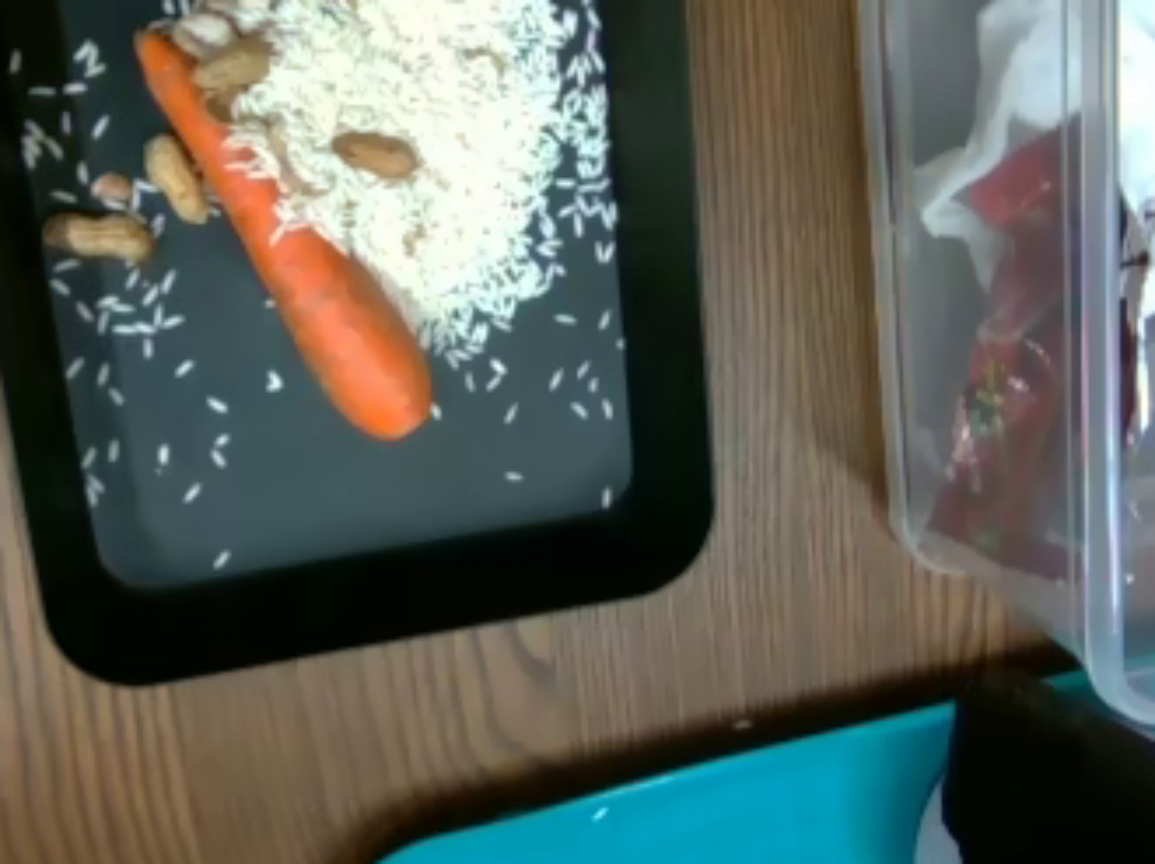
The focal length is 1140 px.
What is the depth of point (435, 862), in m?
0.370
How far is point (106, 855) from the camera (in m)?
0.353
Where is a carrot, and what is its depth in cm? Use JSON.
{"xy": [358, 348], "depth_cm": 31.1}
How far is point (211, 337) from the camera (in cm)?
32.5
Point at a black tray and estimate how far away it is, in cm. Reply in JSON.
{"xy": [351, 540], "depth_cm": 34.5}
